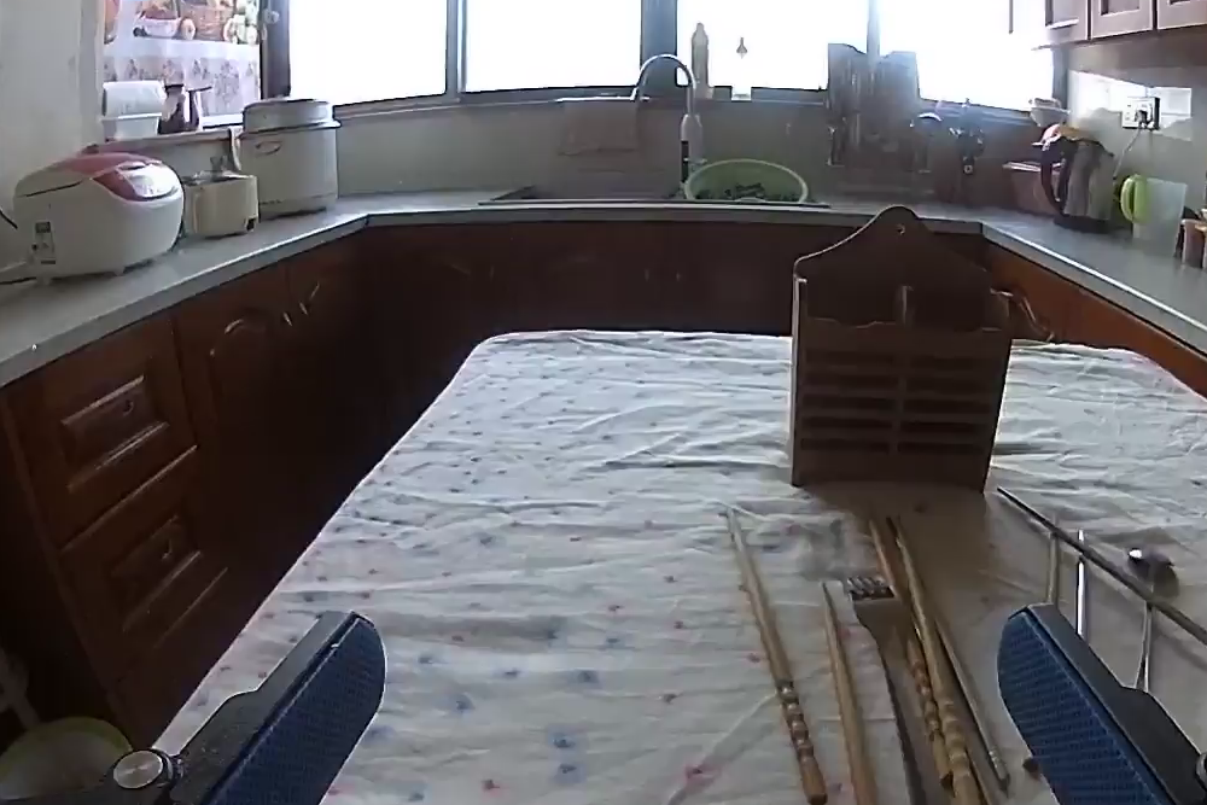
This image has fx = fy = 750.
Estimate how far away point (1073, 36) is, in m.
1.491
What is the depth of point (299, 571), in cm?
38.5
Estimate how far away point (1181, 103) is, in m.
1.443
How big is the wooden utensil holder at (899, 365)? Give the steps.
Physical size ≈ 19.2 cm
Edge pixels: (898, 480), (904, 208)
Apparent size = √((904 - 898)² + (480 - 208)²) = 272 px
